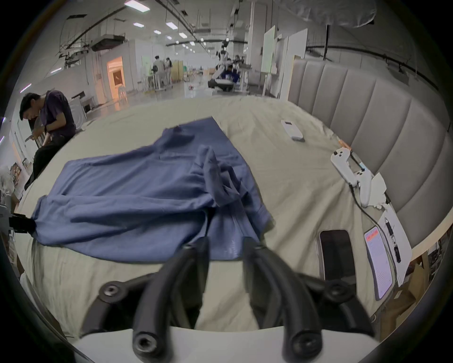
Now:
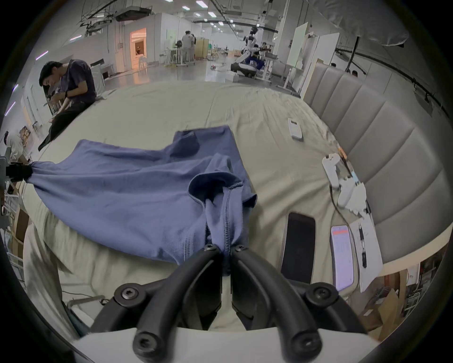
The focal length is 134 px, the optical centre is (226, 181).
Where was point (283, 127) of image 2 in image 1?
[279, 130]
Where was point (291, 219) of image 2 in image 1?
[324, 241]
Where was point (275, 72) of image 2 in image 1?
[251, 82]
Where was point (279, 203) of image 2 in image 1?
[305, 224]
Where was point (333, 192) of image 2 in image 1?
[354, 191]
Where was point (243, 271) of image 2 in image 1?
on the gripper
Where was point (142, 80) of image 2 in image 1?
[123, 108]
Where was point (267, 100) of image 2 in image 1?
[253, 105]
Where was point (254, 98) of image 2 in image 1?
[239, 106]
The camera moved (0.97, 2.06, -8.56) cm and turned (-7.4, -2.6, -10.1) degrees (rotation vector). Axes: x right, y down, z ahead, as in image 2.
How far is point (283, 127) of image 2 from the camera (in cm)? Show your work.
In image 1: (279, 130)
Lens distortion: too large to triangulate
Depth by eye: about 46.6 cm
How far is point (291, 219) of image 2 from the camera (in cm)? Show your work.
In image 1: (324, 241)
Lens distortion: too large to triangulate
Depth by eye: about 25.0 cm
